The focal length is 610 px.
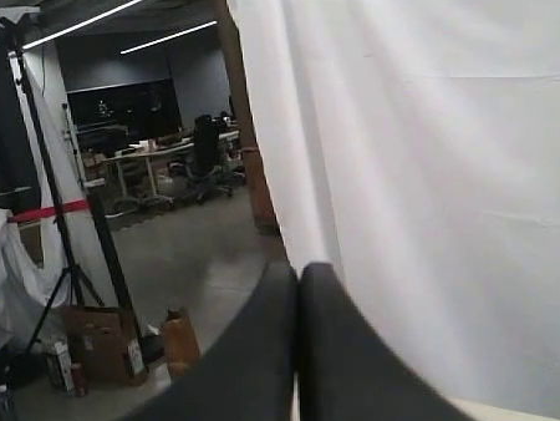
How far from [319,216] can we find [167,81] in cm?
534.8

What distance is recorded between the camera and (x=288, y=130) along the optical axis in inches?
49.53

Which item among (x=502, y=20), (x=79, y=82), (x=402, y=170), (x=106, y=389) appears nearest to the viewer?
(x=502, y=20)

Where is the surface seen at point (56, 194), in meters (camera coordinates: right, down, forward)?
(-1.151, -0.083, 3.186)

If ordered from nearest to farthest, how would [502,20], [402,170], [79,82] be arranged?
[502,20] < [402,170] < [79,82]

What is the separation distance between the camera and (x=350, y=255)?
4.236 ft

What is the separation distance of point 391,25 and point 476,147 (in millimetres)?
276

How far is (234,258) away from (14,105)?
6.523ft

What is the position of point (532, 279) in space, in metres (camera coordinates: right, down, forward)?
(0.456, 0.123, 1.132)

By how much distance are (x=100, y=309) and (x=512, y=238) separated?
237.9cm

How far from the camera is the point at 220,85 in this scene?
20.931 ft

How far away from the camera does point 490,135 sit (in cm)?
109.8

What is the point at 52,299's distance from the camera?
3339mm

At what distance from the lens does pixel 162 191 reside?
6377 mm

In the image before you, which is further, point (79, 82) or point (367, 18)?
point (79, 82)

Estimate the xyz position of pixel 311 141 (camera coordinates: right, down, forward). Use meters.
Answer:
(0.065, -0.142, 1.252)

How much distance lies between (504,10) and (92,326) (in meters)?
2.594

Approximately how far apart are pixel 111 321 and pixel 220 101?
3761 mm

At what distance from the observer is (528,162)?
1.076 m

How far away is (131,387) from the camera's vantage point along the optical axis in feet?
9.915

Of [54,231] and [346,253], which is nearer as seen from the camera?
[346,253]

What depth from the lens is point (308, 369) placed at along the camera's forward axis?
3.79 inches
